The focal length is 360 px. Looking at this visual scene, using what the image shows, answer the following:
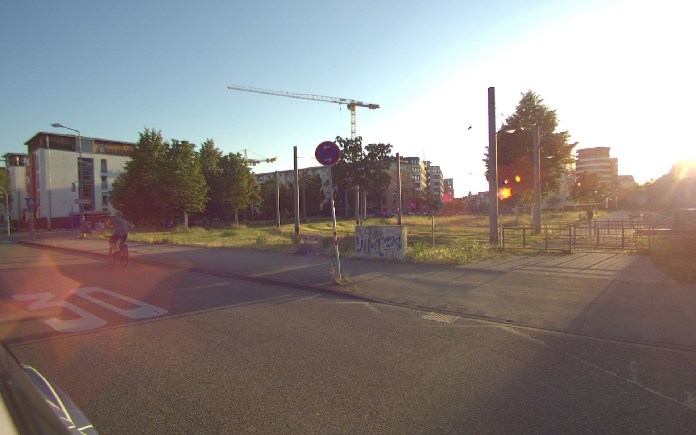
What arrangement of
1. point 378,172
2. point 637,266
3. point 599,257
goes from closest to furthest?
point 637,266 → point 599,257 → point 378,172

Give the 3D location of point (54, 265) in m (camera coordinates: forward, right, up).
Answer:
(12.88, -10.28, -1.70)

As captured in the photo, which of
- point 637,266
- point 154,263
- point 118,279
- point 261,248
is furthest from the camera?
point 261,248

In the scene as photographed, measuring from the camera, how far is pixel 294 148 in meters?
26.7

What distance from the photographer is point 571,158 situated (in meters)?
27.7

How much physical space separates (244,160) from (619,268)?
38081 mm

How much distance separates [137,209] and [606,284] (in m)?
39.7

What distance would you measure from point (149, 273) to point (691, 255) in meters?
15.3

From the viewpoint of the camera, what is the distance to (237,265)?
10804mm

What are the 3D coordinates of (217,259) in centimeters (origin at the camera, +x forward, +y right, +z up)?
(1245, -430, -145)

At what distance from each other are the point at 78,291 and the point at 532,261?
10.9m

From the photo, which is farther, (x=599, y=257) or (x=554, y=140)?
(x=554, y=140)

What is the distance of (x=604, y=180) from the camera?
73790mm

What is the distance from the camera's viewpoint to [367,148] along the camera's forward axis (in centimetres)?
1470

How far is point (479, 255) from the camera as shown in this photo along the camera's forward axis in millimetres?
11015

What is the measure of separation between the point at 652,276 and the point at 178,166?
31914mm

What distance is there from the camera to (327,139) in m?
8.49

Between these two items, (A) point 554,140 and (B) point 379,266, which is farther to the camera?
(A) point 554,140

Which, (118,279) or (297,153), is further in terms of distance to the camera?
(297,153)

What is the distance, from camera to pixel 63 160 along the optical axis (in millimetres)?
58195

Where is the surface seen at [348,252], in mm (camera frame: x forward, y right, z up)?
(13486, 201, -1305)

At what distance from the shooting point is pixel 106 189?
62.9m

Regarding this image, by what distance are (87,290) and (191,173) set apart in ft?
85.2
